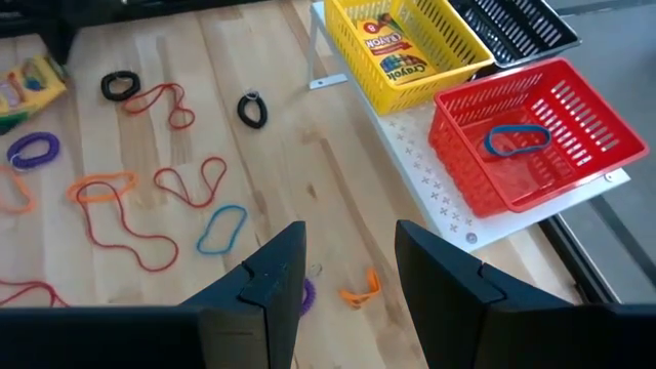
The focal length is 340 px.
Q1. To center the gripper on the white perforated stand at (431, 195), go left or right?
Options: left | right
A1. right

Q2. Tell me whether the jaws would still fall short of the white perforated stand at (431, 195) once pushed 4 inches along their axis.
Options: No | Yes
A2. Yes

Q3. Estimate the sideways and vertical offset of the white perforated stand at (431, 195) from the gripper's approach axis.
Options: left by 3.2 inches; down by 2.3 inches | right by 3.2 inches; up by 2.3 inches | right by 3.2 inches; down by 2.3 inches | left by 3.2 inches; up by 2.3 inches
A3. right by 3.2 inches; down by 2.3 inches

